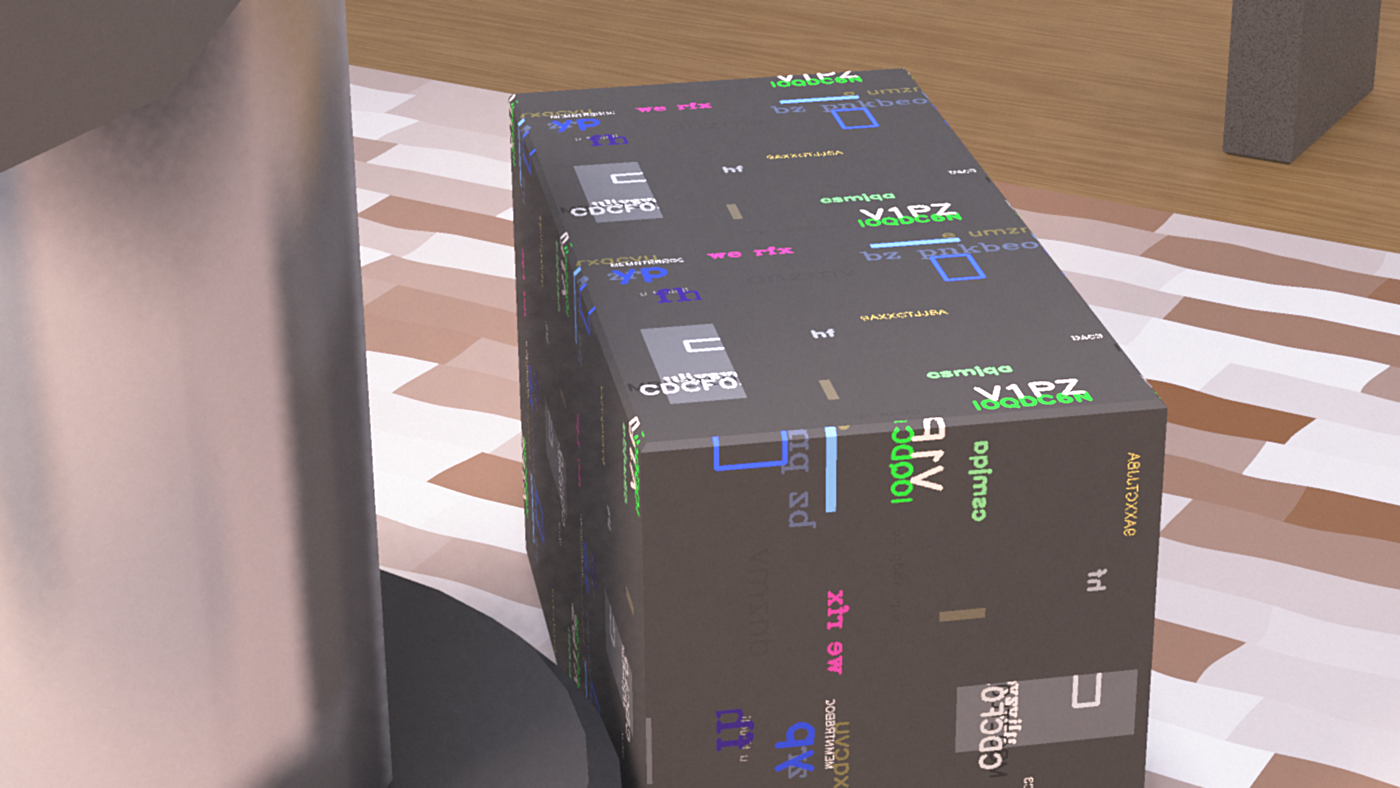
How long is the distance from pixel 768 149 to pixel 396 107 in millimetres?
271

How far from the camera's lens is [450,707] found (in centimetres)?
36.2

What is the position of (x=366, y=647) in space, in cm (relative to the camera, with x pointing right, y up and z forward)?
(-3.8, -2.9, 33.4)

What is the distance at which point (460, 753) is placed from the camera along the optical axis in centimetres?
35.3

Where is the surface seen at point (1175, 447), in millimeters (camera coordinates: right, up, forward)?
(82, -9, 509)

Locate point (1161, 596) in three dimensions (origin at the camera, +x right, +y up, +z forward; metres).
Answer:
(0.072, -0.031, 0.460)

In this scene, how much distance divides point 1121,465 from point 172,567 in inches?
4.36

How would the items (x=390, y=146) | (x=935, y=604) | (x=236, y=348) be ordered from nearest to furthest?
(x=236, y=348)
(x=935, y=604)
(x=390, y=146)

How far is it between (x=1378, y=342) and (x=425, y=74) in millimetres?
2289

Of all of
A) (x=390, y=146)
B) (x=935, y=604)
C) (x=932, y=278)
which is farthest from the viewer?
(x=390, y=146)

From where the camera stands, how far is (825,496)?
33.7 cm

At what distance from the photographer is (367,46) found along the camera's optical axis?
2.867 m

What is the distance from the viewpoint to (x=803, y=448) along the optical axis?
0.334m

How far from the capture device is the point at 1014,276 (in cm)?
37.5

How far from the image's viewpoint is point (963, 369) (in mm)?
349

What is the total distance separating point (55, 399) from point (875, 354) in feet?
0.348

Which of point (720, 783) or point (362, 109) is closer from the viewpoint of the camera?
point (720, 783)

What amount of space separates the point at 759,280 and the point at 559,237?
3.2cm

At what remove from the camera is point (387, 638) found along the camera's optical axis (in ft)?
1.241

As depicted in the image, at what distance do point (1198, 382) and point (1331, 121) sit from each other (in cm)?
214.5

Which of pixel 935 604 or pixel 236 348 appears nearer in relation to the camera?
pixel 236 348

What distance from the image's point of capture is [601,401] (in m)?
0.362

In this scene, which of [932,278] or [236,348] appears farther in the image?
[932,278]
